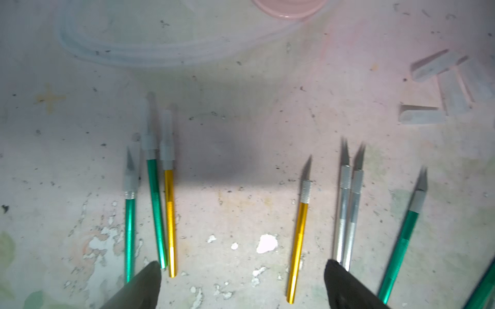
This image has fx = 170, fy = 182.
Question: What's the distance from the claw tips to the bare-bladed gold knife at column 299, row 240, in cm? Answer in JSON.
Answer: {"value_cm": 9.1}

